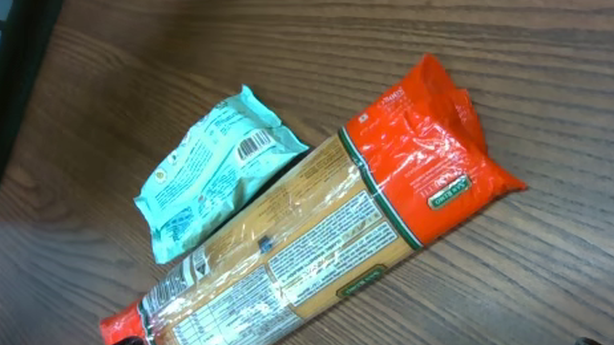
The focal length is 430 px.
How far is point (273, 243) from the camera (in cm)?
25.7
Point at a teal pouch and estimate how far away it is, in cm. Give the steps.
Location: (234, 150)
Edges: (150, 227), (276, 114)
Span in the image = √((276 − 150)² + (227 − 114)²) = 169 px
Actual span ≈ 12.4 cm
Depth = focal length × actual span / span in the image = 430 × 12.4 / 169 = 31.6 cm
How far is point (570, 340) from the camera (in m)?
0.211
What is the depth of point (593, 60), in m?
0.231
